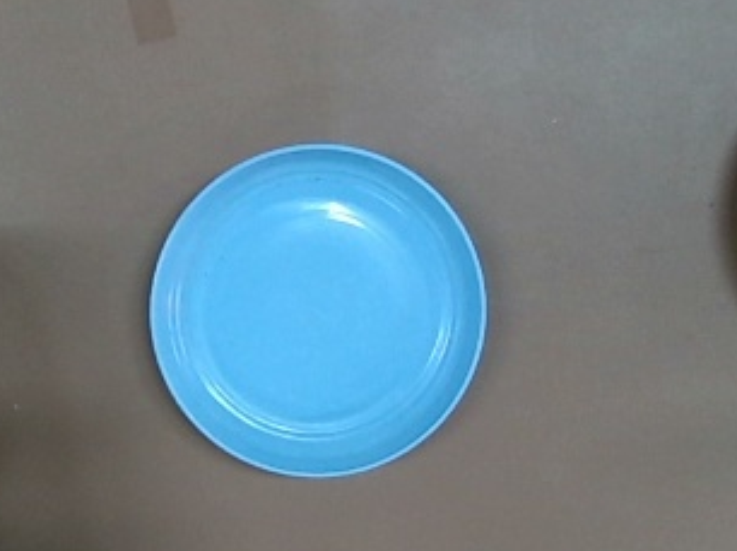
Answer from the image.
1. What is the distance between the camera and the blue plate? Say it as you would aloud.
twenty-two inches
2. Estimate the blue plate's real width, not how big it looks in the image. Say it as you would aloud.
eight inches
